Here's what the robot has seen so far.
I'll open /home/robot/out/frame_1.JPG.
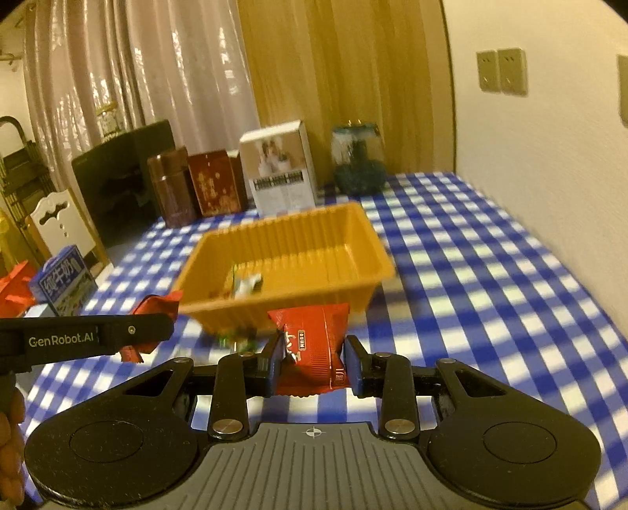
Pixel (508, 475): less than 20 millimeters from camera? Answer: No.
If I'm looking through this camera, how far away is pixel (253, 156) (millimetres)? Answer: ~584 millimeters.
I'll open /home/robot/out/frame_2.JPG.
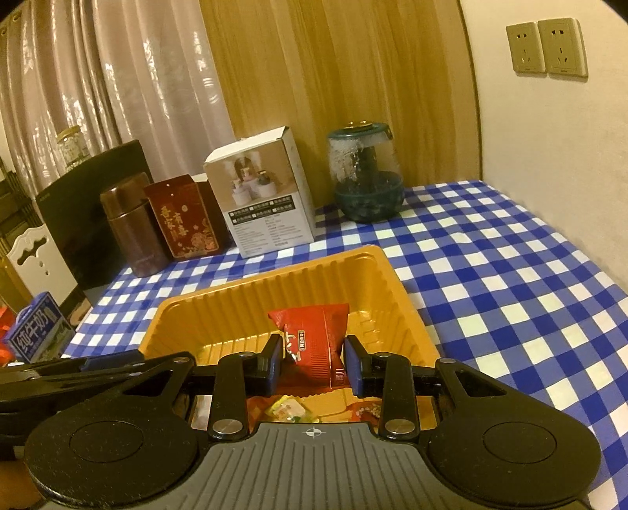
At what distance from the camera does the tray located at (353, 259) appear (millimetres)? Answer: ~312 millimeters.
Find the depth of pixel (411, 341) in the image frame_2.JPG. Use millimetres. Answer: ~206 millimeters.
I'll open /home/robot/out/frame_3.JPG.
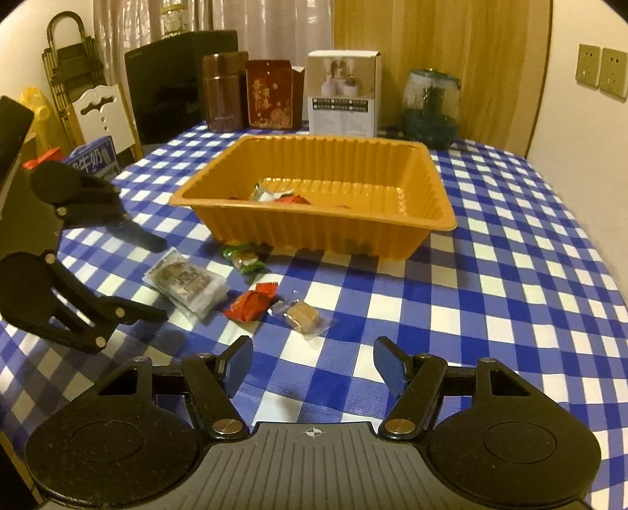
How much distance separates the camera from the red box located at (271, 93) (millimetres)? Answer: ~545 millimeters.
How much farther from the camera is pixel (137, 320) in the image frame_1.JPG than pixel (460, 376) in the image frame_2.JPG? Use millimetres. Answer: 68 millimeters.
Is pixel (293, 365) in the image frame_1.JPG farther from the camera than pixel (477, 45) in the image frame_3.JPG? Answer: No.
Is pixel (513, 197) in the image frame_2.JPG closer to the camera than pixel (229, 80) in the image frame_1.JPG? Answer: Yes.
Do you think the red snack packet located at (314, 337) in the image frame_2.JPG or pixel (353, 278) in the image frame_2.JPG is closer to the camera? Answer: The red snack packet located at (314, 337) in the image frame_2.JPG.
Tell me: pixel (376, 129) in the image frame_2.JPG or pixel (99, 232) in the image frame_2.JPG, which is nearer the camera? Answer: Pixel (376, 129) in the image frame_2.JPG.
